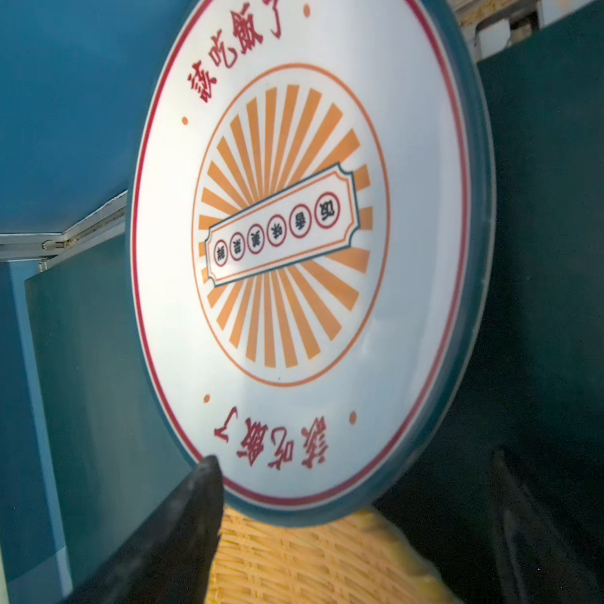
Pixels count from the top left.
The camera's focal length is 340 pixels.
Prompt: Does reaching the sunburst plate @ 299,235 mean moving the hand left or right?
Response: left

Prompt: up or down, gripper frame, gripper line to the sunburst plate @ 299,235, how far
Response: 4.1 centimeters up

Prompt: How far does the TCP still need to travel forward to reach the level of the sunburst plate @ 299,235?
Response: 6.5 centimeters

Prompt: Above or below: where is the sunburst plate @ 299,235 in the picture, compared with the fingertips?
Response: above

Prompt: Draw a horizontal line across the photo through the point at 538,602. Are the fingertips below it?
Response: no

